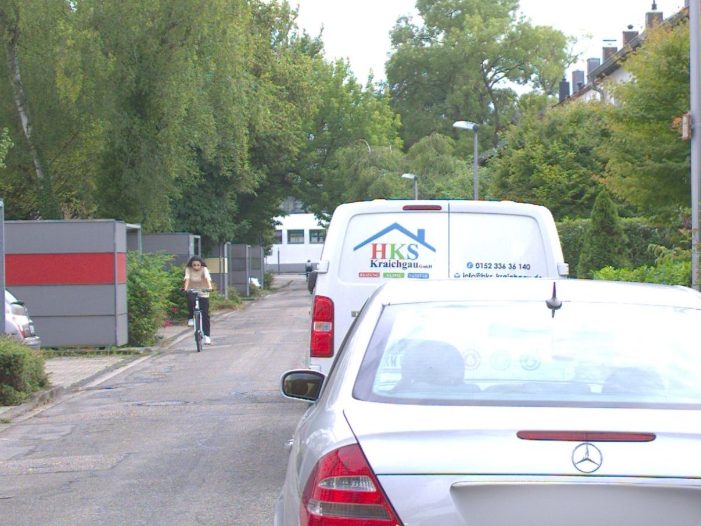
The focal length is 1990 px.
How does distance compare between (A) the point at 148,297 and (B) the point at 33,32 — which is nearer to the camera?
(A) the point at 148,297

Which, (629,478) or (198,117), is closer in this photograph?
(629,478)

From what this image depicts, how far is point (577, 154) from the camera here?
35.1 meters

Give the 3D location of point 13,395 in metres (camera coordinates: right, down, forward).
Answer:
(-3.78, 1.47, 22.42)

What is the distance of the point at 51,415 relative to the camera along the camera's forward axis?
21.2m

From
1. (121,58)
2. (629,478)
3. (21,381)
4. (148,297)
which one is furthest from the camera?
(121,58)

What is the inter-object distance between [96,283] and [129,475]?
69.0 feet

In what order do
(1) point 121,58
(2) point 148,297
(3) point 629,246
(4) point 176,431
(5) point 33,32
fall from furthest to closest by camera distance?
(5) point 33,32
(1) point 121,58
(2) point 148,297
(3) point 629,246
(4) point 176,431

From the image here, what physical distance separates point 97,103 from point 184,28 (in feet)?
14.8

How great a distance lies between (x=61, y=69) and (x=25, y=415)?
30.1 metres

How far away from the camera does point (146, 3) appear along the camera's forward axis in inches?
1873

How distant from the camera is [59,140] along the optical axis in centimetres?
5100

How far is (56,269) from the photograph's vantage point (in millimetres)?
35151

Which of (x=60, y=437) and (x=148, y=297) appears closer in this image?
(x=60, y=437)

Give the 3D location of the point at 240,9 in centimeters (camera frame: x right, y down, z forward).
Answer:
(-271, -618, 4886)

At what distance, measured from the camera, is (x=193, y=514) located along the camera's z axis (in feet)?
39.3

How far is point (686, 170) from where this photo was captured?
19.0m

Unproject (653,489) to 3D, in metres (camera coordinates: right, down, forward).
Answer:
(0.83, 0.62, 5.44)

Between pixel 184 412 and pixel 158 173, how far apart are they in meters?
30.8

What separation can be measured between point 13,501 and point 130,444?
395 cm

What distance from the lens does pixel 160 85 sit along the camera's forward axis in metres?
49.5

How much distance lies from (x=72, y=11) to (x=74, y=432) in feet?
103

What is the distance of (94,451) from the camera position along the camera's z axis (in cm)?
1655
